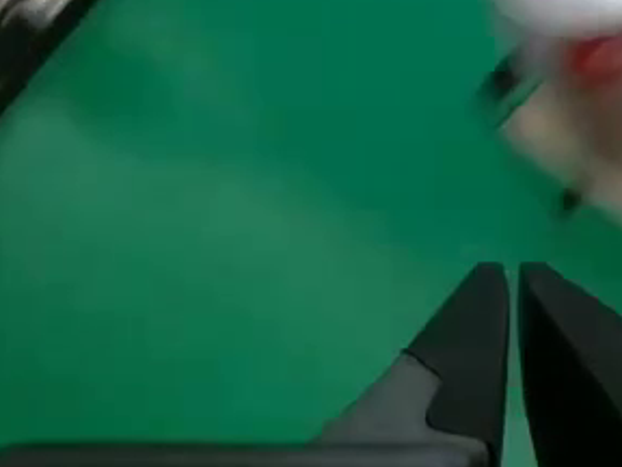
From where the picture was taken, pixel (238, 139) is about 21.4 in away.
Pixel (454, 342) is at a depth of 3.0 in.
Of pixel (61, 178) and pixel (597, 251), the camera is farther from pixel (61, 178).
